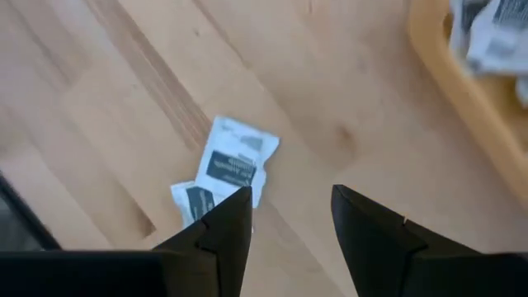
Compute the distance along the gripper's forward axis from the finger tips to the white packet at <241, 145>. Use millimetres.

88 mm in the pointing direction.

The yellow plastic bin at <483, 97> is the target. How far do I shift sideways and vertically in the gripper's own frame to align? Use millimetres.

The gripper should go 124 mm right and 28 mm up.

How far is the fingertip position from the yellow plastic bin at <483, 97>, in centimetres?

Roughly 14.5 cm.

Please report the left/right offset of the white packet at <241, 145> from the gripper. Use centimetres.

Best guess: 2.9 cm left.

